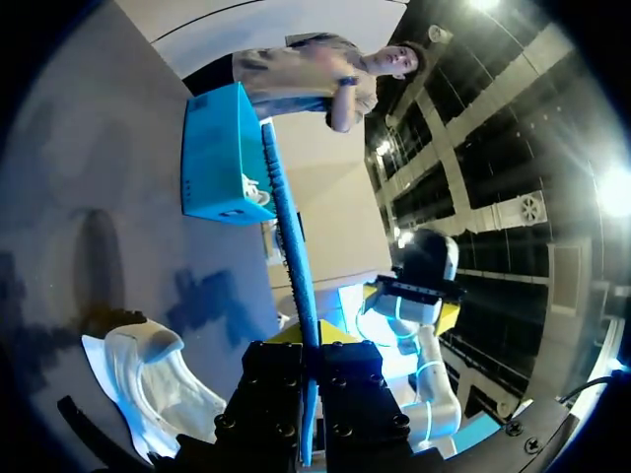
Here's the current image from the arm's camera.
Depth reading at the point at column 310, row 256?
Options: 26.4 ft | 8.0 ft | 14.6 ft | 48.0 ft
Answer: 8.0 ft
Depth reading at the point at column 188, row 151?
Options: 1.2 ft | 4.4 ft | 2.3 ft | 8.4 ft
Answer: 1.2 ft
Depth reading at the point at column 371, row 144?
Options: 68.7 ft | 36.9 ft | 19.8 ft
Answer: 19.8 ft
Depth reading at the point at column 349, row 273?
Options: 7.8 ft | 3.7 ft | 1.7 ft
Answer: 7.8 ft
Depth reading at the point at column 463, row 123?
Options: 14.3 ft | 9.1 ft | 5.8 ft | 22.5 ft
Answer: 9.1 ft
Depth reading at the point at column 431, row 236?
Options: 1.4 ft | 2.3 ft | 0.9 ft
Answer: 0.9 ft
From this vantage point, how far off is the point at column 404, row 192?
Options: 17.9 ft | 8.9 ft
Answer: 17.9 ft
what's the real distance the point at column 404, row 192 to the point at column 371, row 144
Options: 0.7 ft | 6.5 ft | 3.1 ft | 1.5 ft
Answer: 6.5 ft
